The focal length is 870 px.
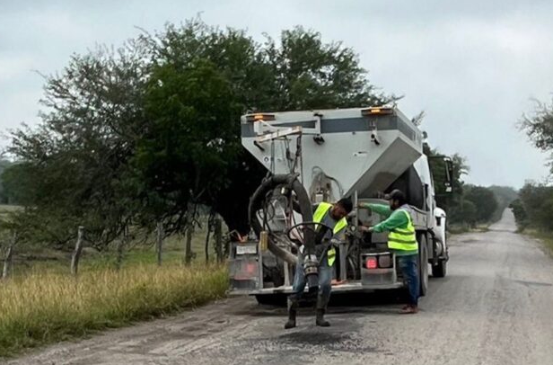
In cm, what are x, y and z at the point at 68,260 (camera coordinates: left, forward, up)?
(748, 3132, -279)

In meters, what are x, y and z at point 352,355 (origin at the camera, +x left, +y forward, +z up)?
(-0.79, 9.04, -1.80)

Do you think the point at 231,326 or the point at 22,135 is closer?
the point at 231,326

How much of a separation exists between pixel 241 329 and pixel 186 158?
7147 millimetres

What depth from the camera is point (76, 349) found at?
9.49 meters

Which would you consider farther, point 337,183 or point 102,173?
point 102,173

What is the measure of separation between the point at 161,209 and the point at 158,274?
15.1 ft

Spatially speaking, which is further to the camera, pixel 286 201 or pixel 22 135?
pixel 22 135

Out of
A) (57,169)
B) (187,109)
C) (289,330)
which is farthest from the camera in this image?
(57,169)

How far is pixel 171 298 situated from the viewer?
13002 millimetres

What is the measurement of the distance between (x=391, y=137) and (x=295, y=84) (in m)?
7.47

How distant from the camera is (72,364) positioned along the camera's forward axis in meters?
8.53

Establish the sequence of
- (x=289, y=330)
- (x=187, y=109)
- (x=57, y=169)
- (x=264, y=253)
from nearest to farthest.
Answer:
(x=289, y=330)
(x=264, y=253)
(x=187, y=109)
(x=57, y=169)

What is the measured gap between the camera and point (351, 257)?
13.2 m

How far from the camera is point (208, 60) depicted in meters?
18.8

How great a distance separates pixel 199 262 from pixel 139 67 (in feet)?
16.5

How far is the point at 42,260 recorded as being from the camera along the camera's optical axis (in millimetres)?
30366

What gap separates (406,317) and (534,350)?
286 centimetres

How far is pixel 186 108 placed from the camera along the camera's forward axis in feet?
56.7

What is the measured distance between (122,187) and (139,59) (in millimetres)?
3709

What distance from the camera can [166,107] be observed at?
1749 centimetres

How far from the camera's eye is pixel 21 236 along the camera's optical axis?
20.2 metres

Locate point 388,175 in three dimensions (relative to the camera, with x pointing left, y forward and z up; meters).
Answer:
(-1.85, 14.29, 0.11)
